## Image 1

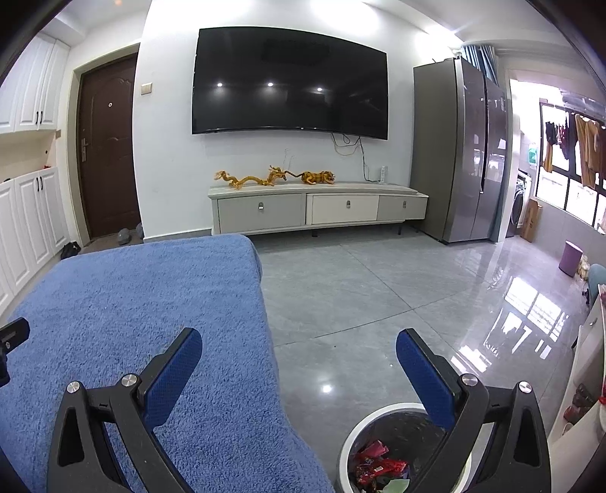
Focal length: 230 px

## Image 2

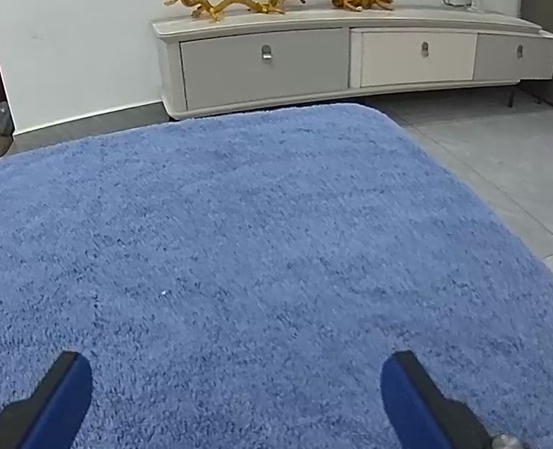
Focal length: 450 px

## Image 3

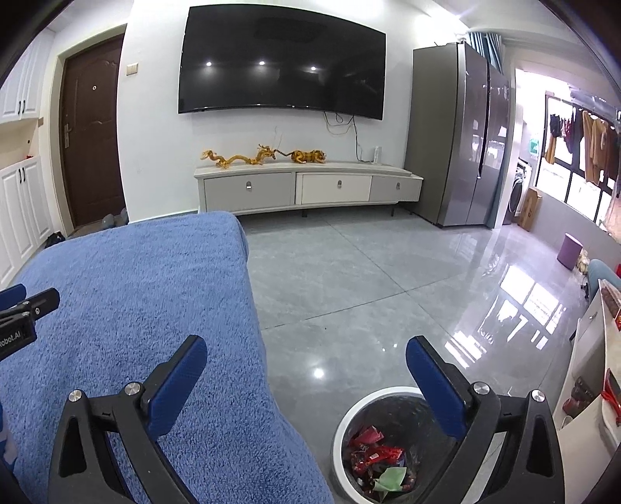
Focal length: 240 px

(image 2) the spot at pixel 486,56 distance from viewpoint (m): 1.68
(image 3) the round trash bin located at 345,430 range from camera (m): 0.32
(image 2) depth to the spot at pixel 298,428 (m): 0.18
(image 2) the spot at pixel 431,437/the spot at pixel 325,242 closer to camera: spot at pixel 431,437
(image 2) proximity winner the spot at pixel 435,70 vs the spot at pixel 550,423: spot at pixel 550,423
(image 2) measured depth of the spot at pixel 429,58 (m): 1.60
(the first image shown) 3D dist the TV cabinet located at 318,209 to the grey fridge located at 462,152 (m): 1.32
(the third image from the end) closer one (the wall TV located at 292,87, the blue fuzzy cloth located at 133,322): blue fuzzy cloth
